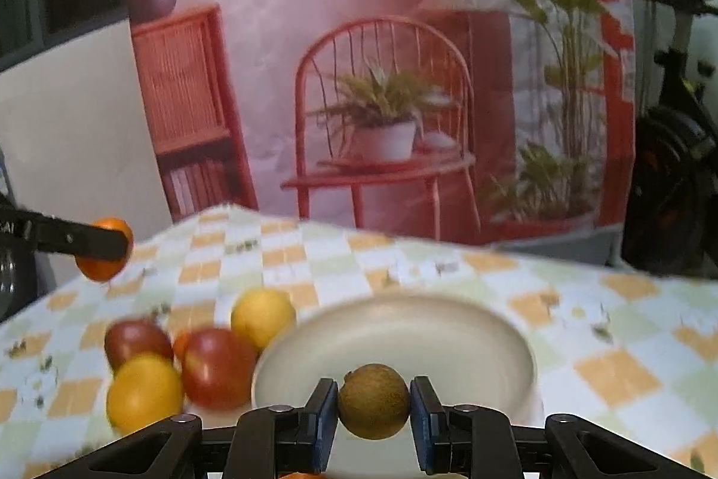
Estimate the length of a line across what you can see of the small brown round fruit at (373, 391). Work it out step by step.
Real size: about 2.3 cm
Opposite edges: (373, 363), (373, 439)
Apparent size = 439 - 363 = 76 px
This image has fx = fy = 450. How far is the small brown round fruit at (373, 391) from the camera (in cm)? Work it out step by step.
Depth = focal length * real size / apparent size = 450 * 2.3 / 76 = 13.6 cm
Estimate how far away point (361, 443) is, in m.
0.273
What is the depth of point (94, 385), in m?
0.350
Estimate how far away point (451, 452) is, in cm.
9.6
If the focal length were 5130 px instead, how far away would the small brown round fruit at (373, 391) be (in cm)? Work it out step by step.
Depth = focal length * real size / apparent size = 5130 * 2.3 / 76 = 155.2 cm
